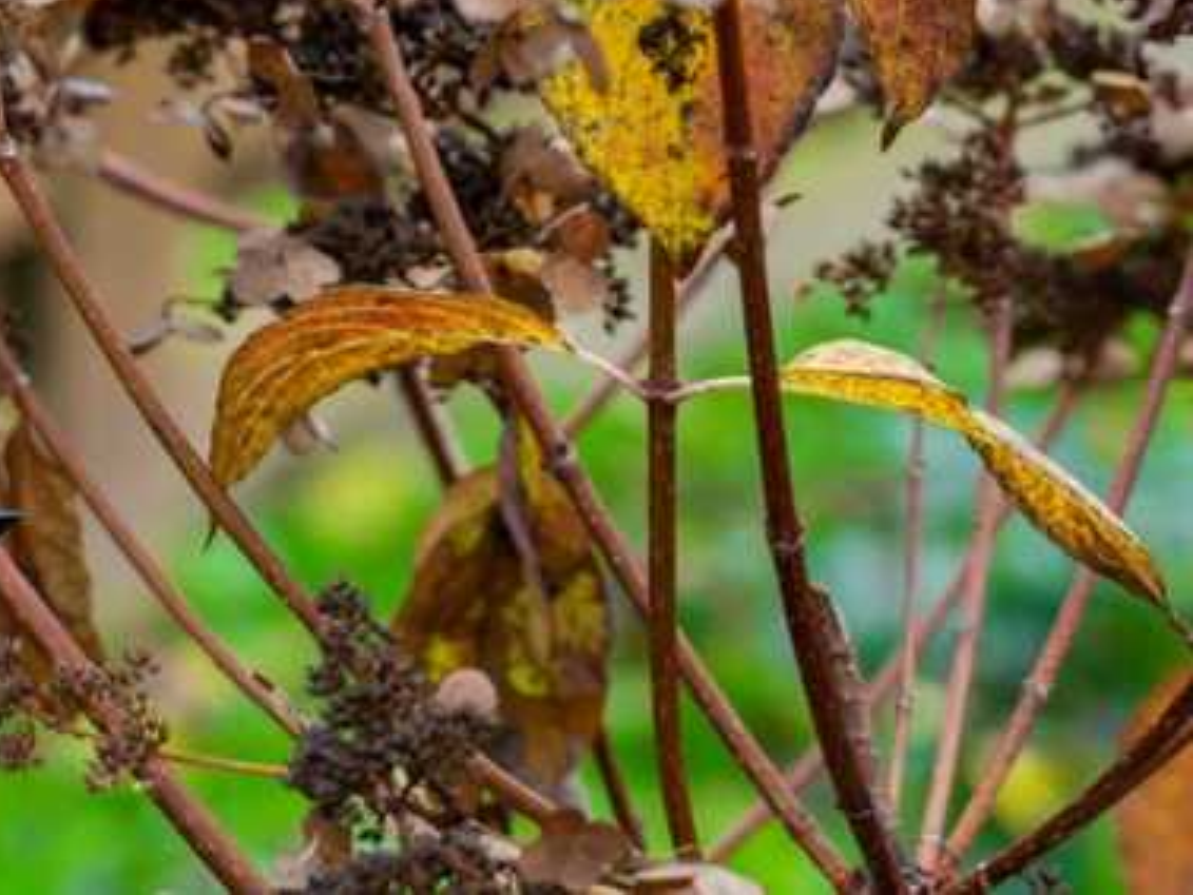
(1) distance from camera to the plant stem @ (58,238)?
1: 1099 mm
2: 2150 mm
Solution: 1: 1099 mm
(2) Compute the depth of the brown withered leaf @ (346,358) in camera coordinates.
1: 403 mm
2: 645 mm
3: 1033 mm
Solution: 3: 1033 mm
